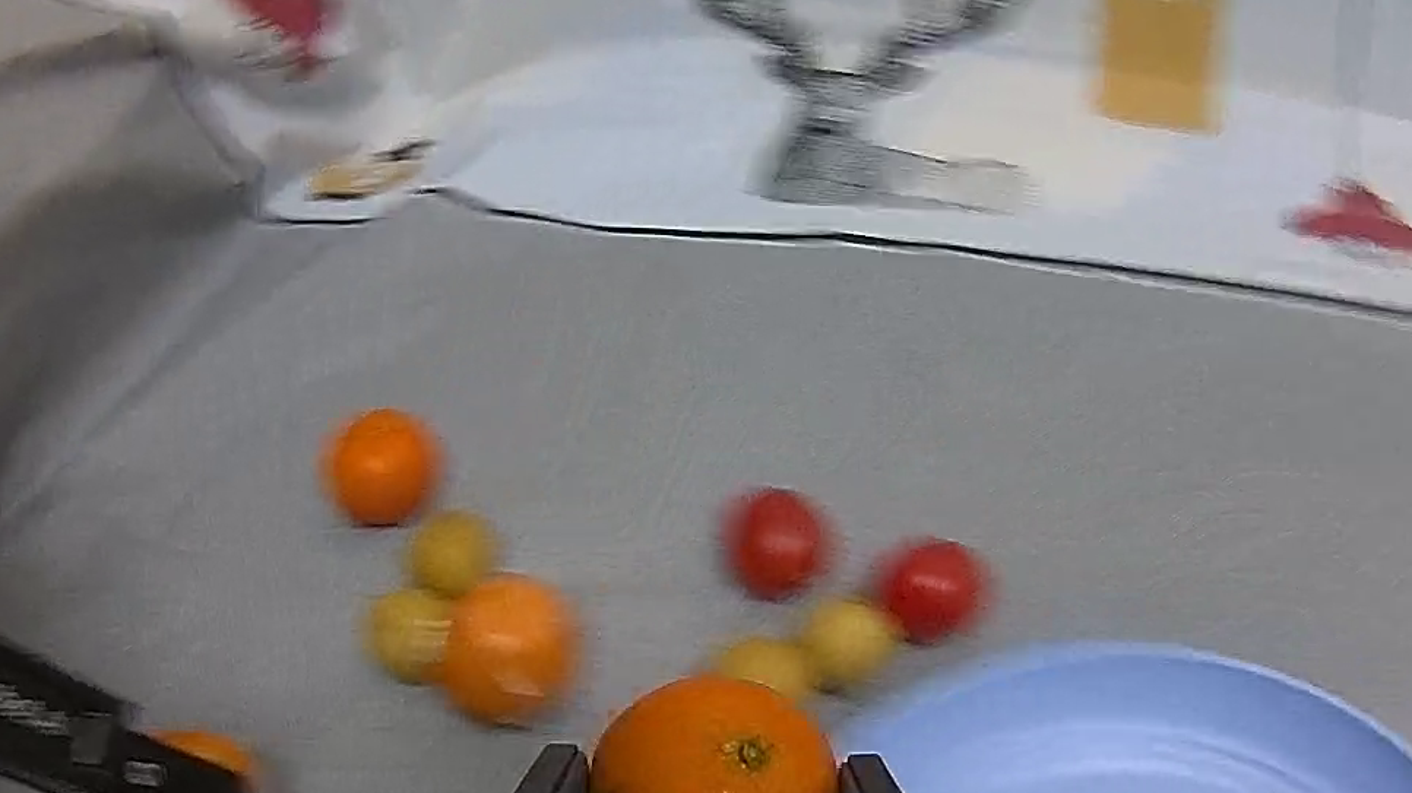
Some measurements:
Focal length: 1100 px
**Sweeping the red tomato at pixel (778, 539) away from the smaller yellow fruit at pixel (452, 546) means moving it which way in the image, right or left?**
Right

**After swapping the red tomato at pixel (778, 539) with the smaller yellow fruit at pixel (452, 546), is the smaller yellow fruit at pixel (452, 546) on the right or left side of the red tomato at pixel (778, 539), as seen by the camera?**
Right

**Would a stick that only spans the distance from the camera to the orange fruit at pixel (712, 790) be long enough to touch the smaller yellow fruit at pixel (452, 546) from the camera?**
No

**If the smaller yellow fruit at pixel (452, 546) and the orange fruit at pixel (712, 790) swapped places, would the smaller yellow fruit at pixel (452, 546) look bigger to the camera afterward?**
Yes

